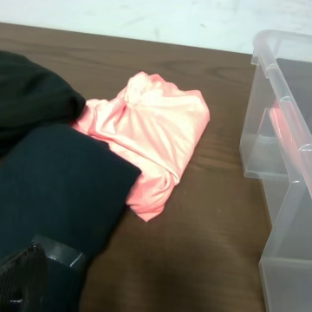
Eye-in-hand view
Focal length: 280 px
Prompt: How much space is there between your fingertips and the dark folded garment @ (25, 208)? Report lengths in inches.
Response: 6.6 inches

